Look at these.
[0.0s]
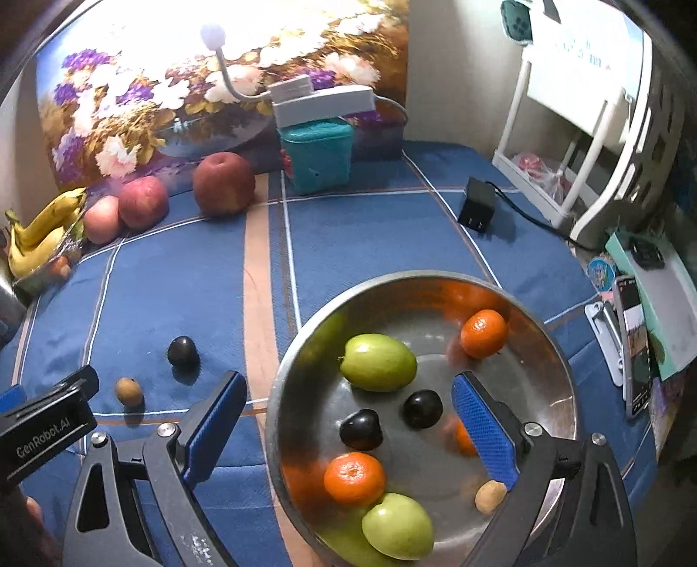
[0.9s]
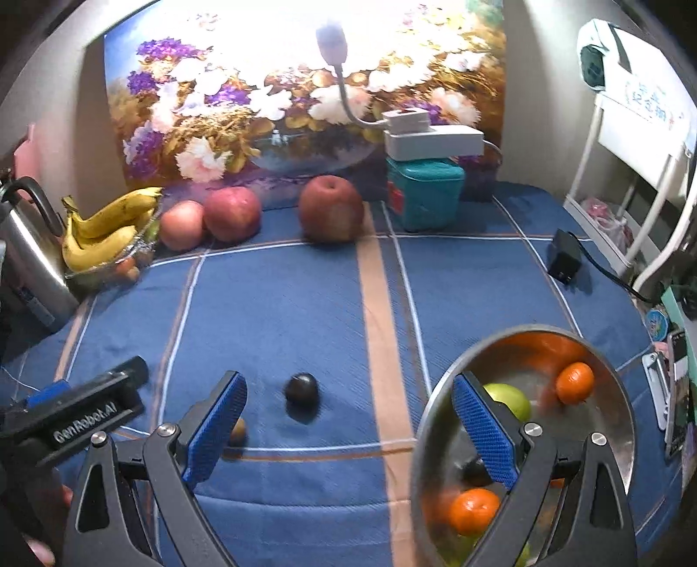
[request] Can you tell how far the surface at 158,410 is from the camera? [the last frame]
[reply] ~7.4 inches
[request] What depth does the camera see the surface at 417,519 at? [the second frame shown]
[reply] ~4.5 inches
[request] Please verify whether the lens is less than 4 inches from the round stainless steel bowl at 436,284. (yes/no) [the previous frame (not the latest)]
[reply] no
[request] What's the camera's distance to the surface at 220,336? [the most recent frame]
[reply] ~9.3 inches
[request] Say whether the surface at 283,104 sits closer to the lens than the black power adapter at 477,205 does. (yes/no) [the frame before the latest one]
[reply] yes
